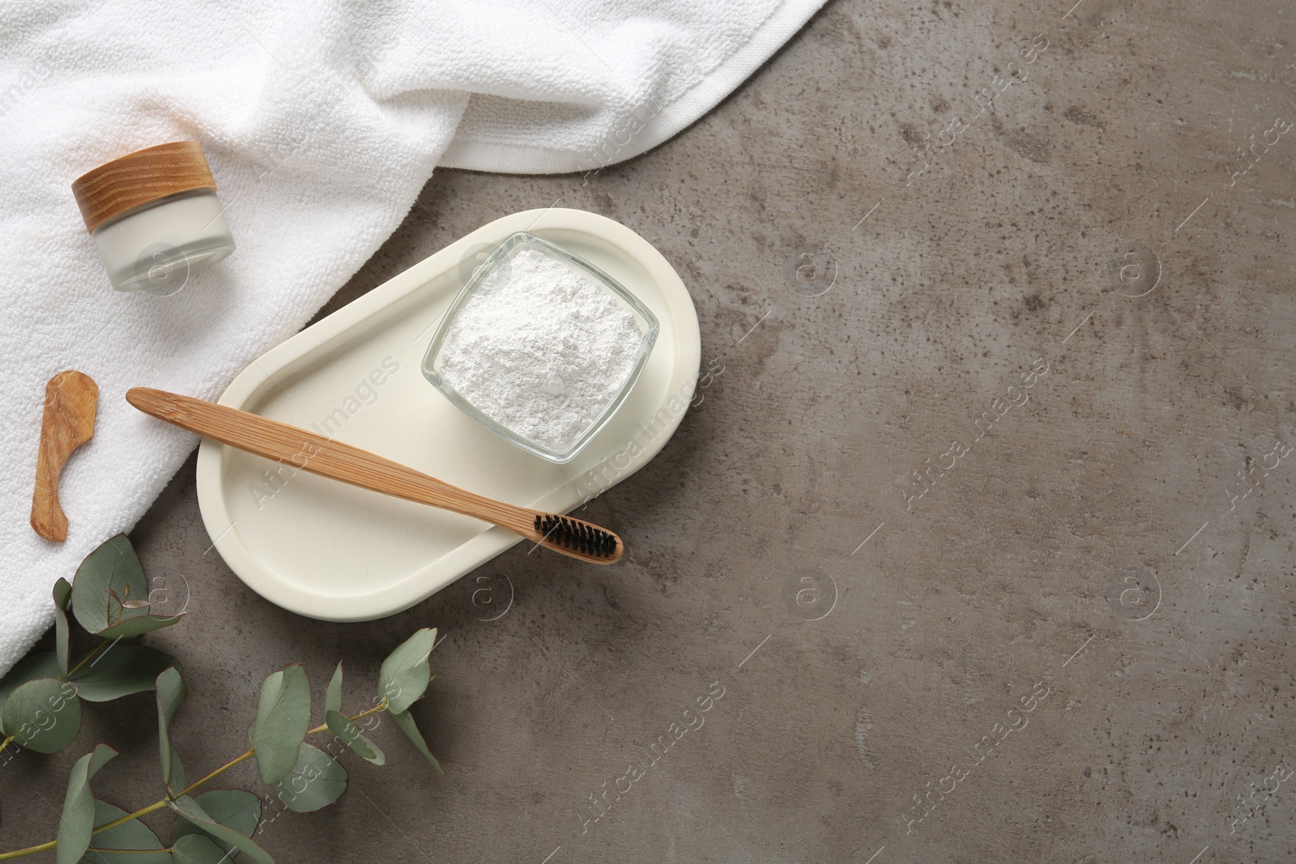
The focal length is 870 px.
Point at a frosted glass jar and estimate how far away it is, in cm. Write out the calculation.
Position in the image: (155, 216)
Endpoints: (126, 155), (185, 284)
Size in the image = √((185 − 126)² + (284 − 155)²) = 142 px
Physical size ≈ 4.9 cm
Depth = focal length × physical size ÷ size in the image = 870 × 4.9 ÷ 142 = 30.0 cm
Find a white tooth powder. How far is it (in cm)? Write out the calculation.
Position in the image: (539, 350)
Endpoints: (451, 324), (630, 371)
Size in the image = √((630 − 451)² + (371 − 324)²) = 185 px
Physical size ≈ 6.6 cm
Depth = focal length × physical size ÷ size in the image = 870 × 6.6 ÷ 185 = 31.0 cm
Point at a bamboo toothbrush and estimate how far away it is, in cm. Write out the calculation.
Position in the image: (371, 473)
Endpoints: (126, 391), (620, 555)
Size in the image = √((620 − 126)² + (555 − 391)²) = 521 px
Physical size ≈ 19.3 cm
Depth = focal length × physical size ÷ size in the image = 870 × 19.3 ÷ 521 = 32.2 cm
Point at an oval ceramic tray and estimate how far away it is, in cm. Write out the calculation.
Position in the image: (420, 434)
Endpoints: (222, 551), (680, 283)
Size in the image = √((680 − 222)² + (551 − 283)²) = 531 px
Physical size ≈ 20.7 cm
Depth = focal length × physical size ÷ size in the image = 870 × 20.7 ÷ 531 = 33.9 cm
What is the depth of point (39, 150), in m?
0.32
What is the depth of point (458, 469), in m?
0.34
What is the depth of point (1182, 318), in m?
0.36
